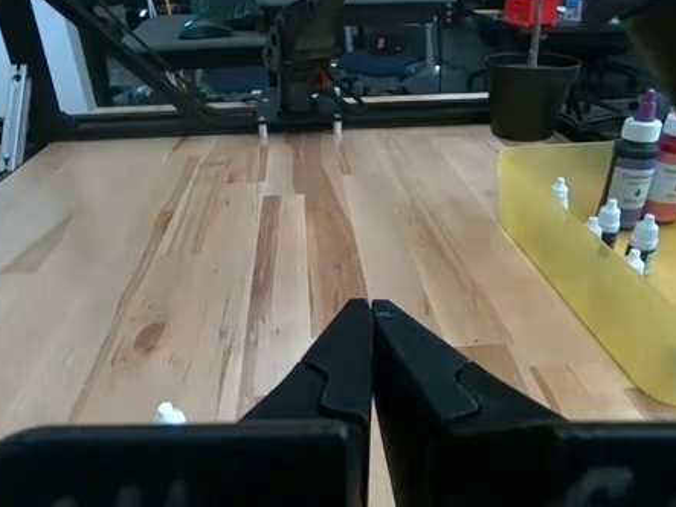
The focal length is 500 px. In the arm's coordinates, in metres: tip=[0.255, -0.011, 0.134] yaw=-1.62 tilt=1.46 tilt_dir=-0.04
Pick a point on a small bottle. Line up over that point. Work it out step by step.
Small bottle: pixel (643, 242)
Where the gripper would land: below the image
Gap right in the image ≈ 0.224 m
Gap up in the image ≈ 0.238 m
Image right, in the arm's axes = (cos(yaw), sin(yaw)) = (cos(-1.62), sin(-1.62)) = (-0.049, -0.999)
Image up, in the arm's axes = (-sin(yaw), cos(yaw)) = (0.999, -0.049)
Move = gap right × image right + gap up × image up = 0.224 × (-0.049, -0.999) + 0.238 × (0.999, -0.049) = (0.227, -0.235) m
Target = tip + move = (0.255, -0.011) + (0.227, -0.235) = (0.482, -0.246) m
Distance to move = √(0.227² + (-0.235)²) = 0.327 m
Lined up before moving (within 0.02 m)? 0.327 ≥ 0.02, so no
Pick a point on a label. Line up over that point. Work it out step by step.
Label: pixel (670, 185)
Where the gripper would land: below the image
Gap right in the image ≈ 0.291 m
Gap up in the image ≈ 0.319 m
Image right, in the arm's axes = (cos(yaw), sin(yaw)) = (cos(-1.62), sin(-1.62)) = (-0.049, -0.999)
Image up, in the arm's axes = (-sin(yaw), cos(yaw)) = (0.999, -0.049)
Move = gap right × image right + gap up × image up = 0.291 × (-0.049, -0.999) + 0.319 × (0.999, -0.049) = (0.304, -0.306) m
Target = tip + move = (0.255, -0.011) + (0.304, -0.306) = (0.559, -0.317) m
Distance to move = √(0.304² + (-0.306)²) = 0.431 m
Lined up before moving (within 0.02 m)? 0.431 ≥ 0.02, so no
